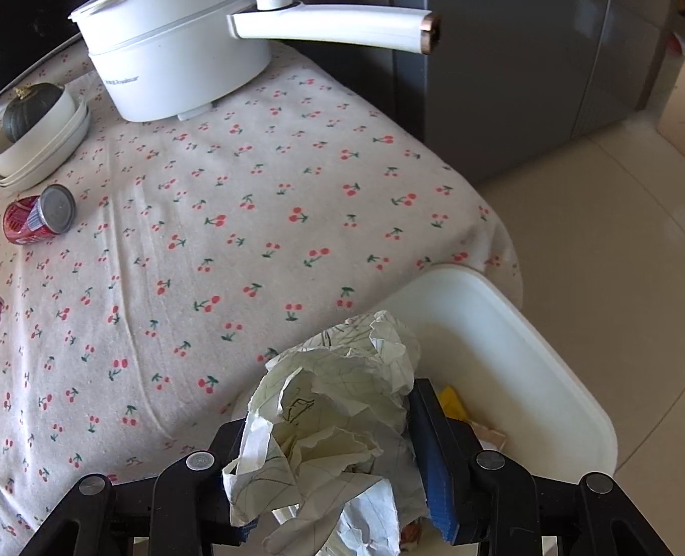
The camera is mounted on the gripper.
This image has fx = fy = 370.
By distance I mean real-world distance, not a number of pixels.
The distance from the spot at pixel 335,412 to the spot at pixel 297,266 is 0.166 m.
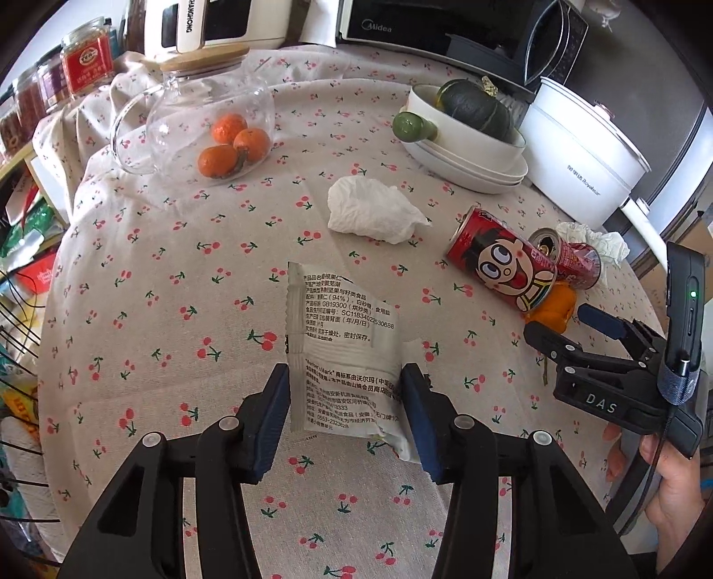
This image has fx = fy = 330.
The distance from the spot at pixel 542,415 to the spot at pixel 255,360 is 0.209 m.
